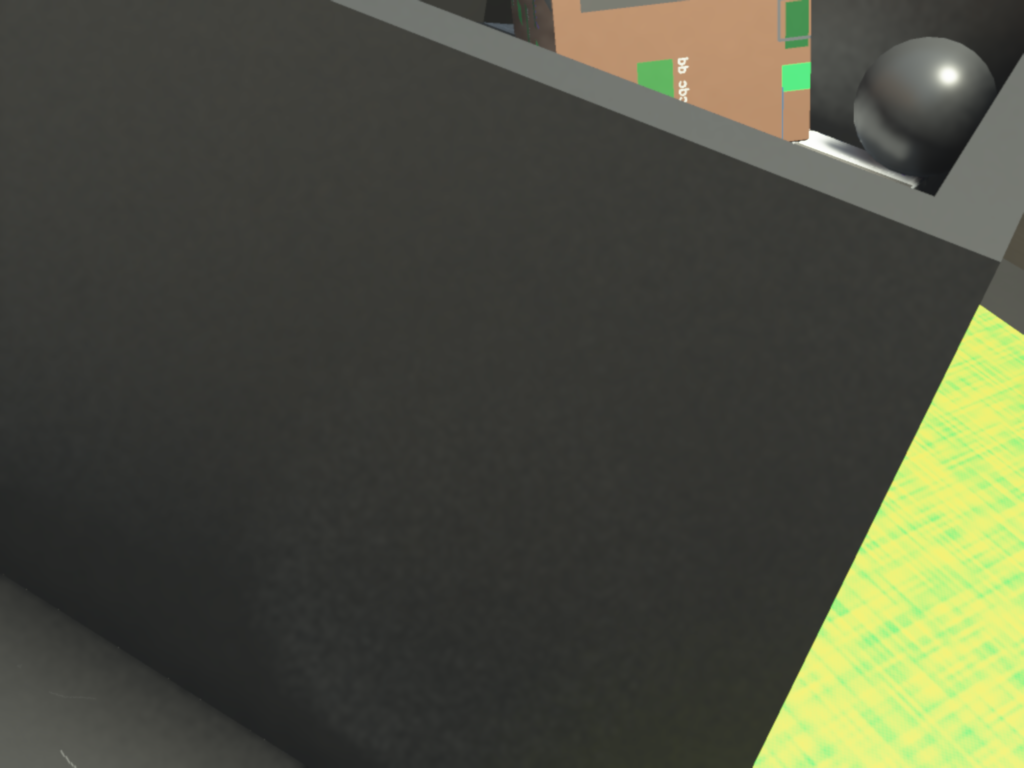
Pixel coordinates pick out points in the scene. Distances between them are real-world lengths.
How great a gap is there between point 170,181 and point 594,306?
3.86 inches

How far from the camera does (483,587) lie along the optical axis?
0.862 feet

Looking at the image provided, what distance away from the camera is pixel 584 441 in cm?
22.7

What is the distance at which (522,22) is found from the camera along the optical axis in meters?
0.47

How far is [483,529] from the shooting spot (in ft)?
0.83

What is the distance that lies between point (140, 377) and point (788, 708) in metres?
0.23

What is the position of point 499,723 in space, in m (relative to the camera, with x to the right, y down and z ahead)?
(-0.003, 0.081, 0.284)

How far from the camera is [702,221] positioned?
7.56 inches

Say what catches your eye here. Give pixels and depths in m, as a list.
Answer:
- ball (922, 105): 0.473 m

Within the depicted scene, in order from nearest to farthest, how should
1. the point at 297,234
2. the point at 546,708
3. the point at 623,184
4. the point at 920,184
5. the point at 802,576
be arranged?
the point at 623,184, the point at 802,576, the point at 297,234, the point at 546,708, the point at 920,184

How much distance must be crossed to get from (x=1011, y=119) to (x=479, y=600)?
0.14m

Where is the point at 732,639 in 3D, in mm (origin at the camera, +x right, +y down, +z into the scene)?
(43, 50, 233)

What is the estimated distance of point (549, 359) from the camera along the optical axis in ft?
0.73

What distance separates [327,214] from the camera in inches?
9.12

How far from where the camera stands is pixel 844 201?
17.9cm

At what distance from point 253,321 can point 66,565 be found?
13.7 centimetres

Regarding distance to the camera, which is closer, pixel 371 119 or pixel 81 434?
pixel 371 119

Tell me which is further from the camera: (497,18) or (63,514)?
(497,18)
